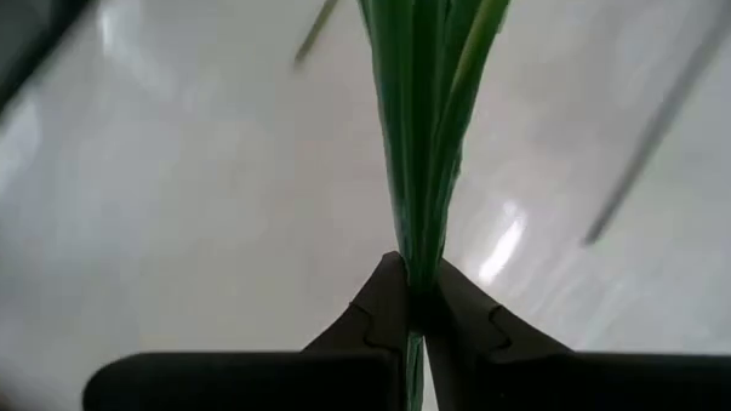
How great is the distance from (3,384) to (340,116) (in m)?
0.26

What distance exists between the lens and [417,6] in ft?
0.26

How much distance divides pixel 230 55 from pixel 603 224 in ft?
0.84

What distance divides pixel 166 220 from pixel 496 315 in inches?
8.92

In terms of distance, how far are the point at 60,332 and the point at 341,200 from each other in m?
0.19

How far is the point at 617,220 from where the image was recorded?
235 mm

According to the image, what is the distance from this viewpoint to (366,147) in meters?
0.24

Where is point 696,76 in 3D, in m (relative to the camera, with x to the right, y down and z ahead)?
(0.214, -0.083, 0.243)

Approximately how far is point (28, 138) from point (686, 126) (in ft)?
1.37

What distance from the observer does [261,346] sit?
0.765 ft

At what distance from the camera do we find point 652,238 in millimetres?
233

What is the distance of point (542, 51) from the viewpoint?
247mm

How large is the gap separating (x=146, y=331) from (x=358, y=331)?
0.22m

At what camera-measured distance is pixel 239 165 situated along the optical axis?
0.24m

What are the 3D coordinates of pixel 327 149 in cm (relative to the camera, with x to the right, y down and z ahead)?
(-2.3, -3.5, 24.4)

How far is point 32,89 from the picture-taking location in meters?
0.25

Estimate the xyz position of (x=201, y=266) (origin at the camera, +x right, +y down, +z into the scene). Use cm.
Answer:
(-9.9, 3.7, 23.9)

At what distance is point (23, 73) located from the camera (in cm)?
25.3
